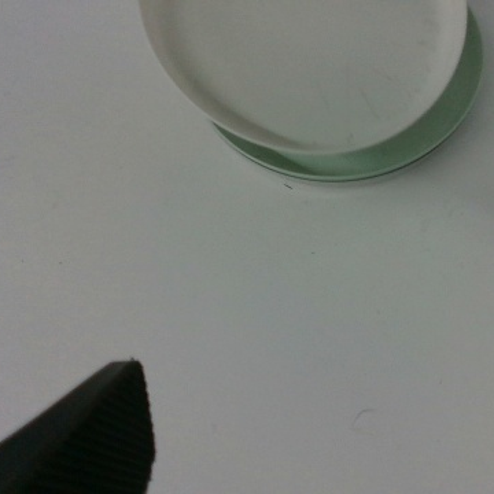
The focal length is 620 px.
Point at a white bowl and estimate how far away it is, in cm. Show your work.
Pixel: (305, 69)
Opposite edges: (172, 78), (450, 78)
Apparent size = 450 − 172 = 278 px
True size ≈ 17.6 cm
Depth = focal length × true size ÷ apparent size = 620 × 17.6 ÷ 278 = 39.3 cm
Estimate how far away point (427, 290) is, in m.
0.353
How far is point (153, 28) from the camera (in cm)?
39.1
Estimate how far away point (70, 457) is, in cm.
9.0
